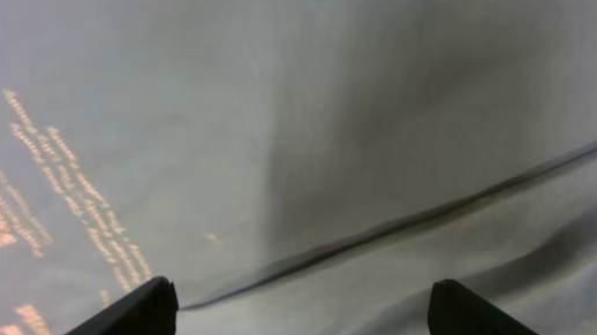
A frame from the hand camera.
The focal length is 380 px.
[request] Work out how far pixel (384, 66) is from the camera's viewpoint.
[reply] 13.4 centimetres
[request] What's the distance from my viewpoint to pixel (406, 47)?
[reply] 13.0 centimetres
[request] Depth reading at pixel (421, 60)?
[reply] 13.1 centimetres
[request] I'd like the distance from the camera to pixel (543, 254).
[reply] 14.5 centimetres
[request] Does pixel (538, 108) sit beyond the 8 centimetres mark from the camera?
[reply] yes
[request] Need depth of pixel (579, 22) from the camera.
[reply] 11.7 centimetres
